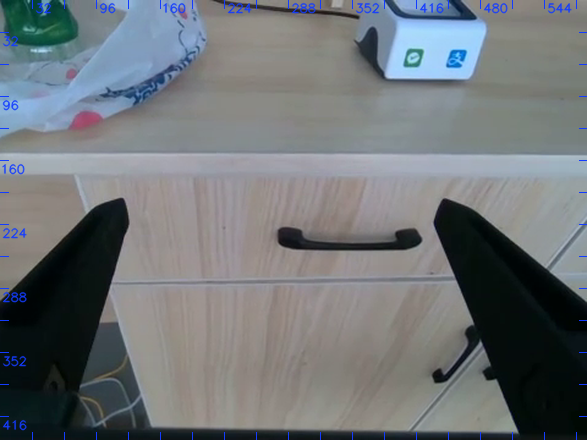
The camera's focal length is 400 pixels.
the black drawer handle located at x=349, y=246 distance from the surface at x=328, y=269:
55 mm.
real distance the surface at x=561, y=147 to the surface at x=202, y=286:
343 mm.
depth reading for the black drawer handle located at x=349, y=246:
360 mm.
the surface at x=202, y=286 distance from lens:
402 mm.
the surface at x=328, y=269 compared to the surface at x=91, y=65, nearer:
The surface at x=91, y=65.
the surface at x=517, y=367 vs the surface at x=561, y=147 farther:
The surface at x=561, y=147.
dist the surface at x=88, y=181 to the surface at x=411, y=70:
324 mm.
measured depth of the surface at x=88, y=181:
300 mm.
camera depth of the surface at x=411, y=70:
420 mm.
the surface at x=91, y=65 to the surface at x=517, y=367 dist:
321 mm.
